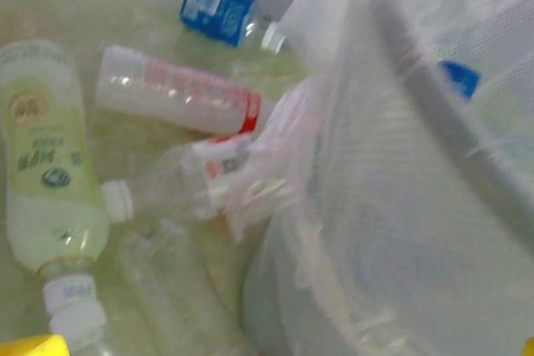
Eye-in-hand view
How far off is the yellowish bottle at (42, 174) from the hand's fingertips? Roughly is fine. Spell it out.
Answer: two hundred sixty-seven millimetres
